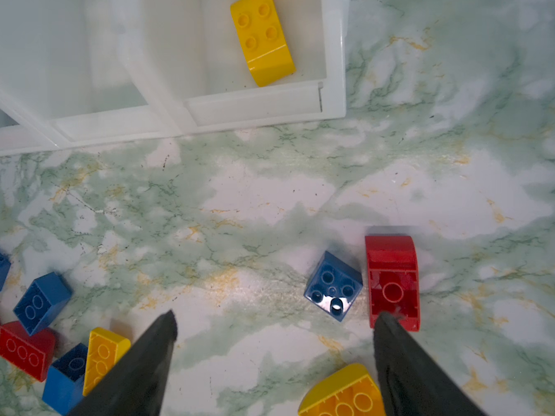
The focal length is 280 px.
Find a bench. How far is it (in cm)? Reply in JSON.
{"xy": [497, 186], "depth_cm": 18.8}
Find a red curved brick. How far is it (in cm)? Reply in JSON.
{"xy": [392, 280], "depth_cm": 18.8}
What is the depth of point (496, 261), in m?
0.191
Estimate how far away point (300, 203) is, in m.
0.223
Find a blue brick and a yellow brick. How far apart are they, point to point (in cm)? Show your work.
Blue brick: pixel (333, 285), depth ≈ 20.1 cm
Yellow brick: pixel (261, 37), depth ≈ 19.9 cm
Difference in the image plane ≈ 17.5 cm
Depth difference = 20.1 - 19.9 = 0.2 cm
Total distance = √(difference in the image plane² + depth difference²) = √(17.5² + 0.2²) = 17.5 cm
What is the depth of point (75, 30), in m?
0.249
